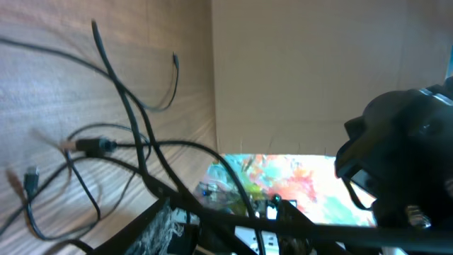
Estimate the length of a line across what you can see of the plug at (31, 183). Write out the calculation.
Real span ≈ 2.9 cm
Opposite edges: (31, 166), (31, 195)
Apparent span = 195 - 166 = 29 px
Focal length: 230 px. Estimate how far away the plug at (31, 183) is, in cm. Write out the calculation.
Depth = focal length × real span / apparent span = 230 × 2.9 / 29 = 23.0 cm
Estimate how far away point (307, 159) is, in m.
2.419
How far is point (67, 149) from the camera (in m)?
0.264
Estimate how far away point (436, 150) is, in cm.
10.7
